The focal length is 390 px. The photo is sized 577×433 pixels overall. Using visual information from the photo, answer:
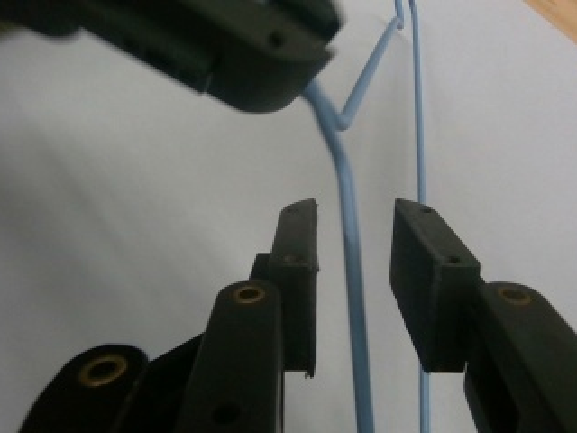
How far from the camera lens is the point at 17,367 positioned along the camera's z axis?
20.0cm

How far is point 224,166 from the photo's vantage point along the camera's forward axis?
0.241 meters

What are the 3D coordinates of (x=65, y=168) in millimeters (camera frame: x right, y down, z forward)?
(-129, -28, 238)

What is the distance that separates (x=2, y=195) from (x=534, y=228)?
1.023ft

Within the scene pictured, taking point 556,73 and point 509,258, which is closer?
point 509,258

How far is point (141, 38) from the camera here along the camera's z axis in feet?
0.223

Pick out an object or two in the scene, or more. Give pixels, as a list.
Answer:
- hanger [350,235]

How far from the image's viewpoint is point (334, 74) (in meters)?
0.268

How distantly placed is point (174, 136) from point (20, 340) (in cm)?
13.5

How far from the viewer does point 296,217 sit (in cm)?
10.2

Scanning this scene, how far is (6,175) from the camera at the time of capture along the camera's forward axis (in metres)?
0.236

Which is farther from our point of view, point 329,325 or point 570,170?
point 570,170

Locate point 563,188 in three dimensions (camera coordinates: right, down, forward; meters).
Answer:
(0.178, -0.018, 0.240)

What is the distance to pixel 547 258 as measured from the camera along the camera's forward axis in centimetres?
22.2

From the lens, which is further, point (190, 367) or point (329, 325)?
point (329, 325)

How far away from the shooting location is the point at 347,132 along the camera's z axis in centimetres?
25.0

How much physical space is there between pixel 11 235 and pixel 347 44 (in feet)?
0.789

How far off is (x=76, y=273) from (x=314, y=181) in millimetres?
140
